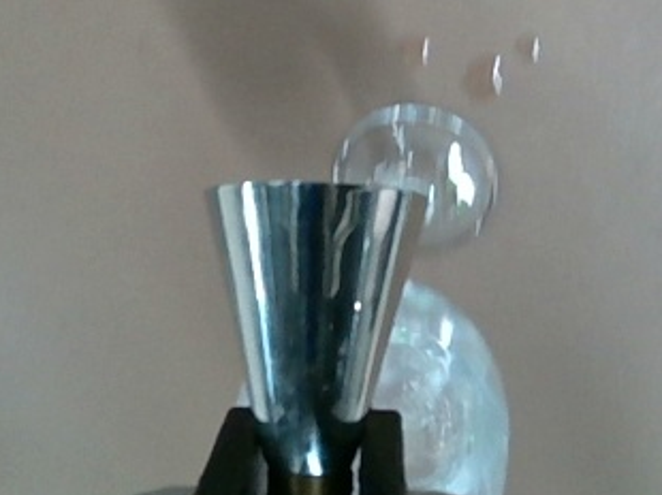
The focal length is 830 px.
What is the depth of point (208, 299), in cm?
40.5
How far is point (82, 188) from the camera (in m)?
0.384
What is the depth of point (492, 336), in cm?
39.0
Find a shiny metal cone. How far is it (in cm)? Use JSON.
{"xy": [317, 252], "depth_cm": 13.3}
